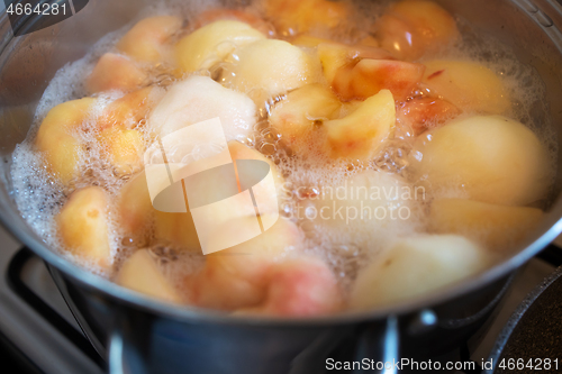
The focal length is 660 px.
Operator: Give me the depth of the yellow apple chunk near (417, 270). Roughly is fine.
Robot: 27 centimetres
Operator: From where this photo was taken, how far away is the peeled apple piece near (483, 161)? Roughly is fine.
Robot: 31 centimetres
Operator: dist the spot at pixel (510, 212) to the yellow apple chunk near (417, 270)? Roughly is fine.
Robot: 6 centimetres
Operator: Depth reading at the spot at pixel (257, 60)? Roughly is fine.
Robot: 36 centimetres
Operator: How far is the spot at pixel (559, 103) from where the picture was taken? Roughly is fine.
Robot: 34 centimetres
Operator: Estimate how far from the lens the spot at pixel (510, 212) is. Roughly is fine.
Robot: 30 centimetres
